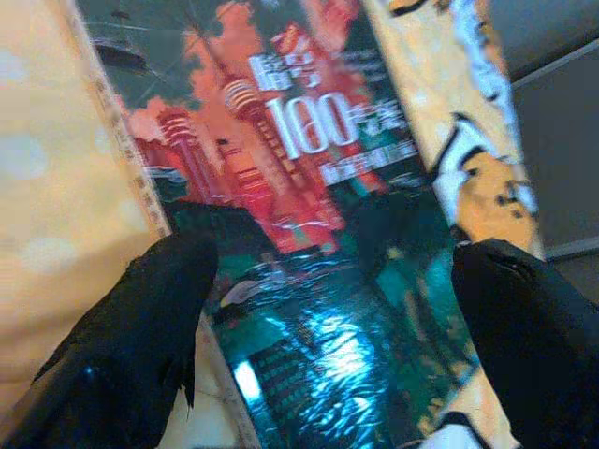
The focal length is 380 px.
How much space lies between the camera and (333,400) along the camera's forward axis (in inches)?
5.21

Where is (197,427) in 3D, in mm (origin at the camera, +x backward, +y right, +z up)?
(-102, -28, -54)

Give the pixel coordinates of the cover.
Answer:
[309, 235]

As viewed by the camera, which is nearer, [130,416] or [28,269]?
[130,416]

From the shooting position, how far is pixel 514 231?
28.1cm

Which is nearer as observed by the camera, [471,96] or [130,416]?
[130,416]

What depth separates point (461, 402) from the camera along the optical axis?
0.18m

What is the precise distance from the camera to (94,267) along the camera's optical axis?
0.09 m

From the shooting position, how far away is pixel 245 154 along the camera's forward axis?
0.13 m

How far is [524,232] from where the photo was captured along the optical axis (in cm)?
29.6

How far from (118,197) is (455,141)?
0.21 metres

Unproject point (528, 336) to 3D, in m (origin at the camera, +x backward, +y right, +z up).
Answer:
(-0.070, 0.042, -0.020)

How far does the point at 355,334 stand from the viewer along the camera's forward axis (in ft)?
0.48

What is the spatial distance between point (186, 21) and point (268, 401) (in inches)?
5.07

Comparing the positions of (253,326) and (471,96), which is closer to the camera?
(253,326)

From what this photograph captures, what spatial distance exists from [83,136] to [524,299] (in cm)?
11.1

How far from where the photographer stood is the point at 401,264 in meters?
0.17

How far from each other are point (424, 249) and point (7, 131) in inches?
6.48
